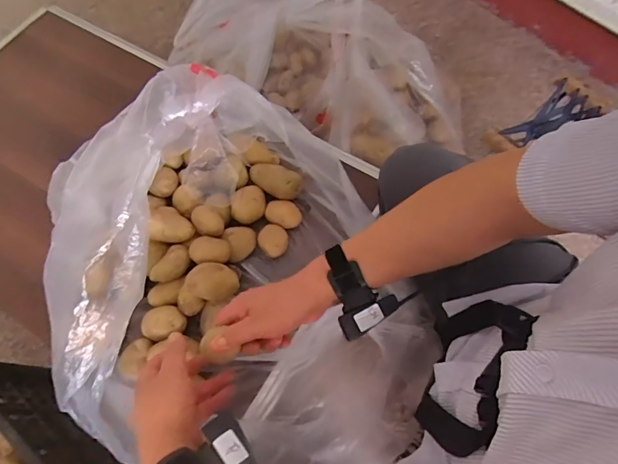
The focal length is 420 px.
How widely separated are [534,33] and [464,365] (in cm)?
119.1

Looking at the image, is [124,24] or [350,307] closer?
[350,307]

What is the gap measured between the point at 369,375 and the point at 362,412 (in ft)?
0.165

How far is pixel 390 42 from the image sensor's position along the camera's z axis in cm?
100.3

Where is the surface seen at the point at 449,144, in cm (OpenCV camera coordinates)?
(35.9, -22.3, 106.4)

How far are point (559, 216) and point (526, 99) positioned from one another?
94.0 cm

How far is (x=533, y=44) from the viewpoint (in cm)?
122.5

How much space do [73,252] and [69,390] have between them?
0.180 meters

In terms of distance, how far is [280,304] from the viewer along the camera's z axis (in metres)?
0.466

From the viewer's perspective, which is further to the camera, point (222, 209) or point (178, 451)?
point (222, 209)

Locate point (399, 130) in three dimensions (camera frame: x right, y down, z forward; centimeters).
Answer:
(22.3, -25.0, 102.6)

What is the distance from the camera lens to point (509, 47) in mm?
1238

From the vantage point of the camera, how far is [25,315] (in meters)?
0.682

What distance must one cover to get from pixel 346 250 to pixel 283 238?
0.241 m

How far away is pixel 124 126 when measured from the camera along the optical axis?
56.4 centimetres

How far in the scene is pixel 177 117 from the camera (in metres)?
0.551

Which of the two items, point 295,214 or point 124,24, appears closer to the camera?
point 295,214

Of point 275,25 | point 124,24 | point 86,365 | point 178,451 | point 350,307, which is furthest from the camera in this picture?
point 124,24

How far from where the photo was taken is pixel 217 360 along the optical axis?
48.7cm

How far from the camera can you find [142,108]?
0.569 metres

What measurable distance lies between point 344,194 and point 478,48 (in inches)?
36.27

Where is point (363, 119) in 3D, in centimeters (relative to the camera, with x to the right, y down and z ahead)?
(13.1, -27.2, 100.9)

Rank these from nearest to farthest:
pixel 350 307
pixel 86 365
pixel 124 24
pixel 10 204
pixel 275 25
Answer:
pixel 350 307
pixel 86 365
pixel 10 204
pixel 275 25
pixel 124 24
